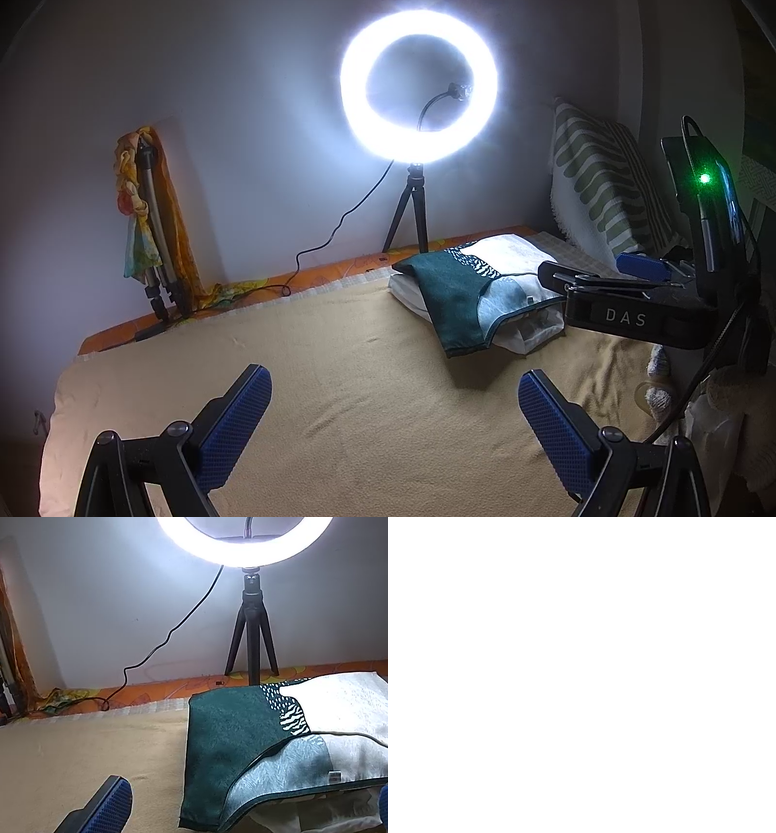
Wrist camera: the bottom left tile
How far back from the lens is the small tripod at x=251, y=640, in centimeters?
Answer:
47.9
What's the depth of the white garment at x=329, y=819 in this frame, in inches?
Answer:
10.0
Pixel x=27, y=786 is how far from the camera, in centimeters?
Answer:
36.7
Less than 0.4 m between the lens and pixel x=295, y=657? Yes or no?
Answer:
No.
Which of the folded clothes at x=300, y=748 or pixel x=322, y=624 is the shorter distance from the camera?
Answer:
folded clothes at x=300, y=748
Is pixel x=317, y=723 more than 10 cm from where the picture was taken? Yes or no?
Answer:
Yes.
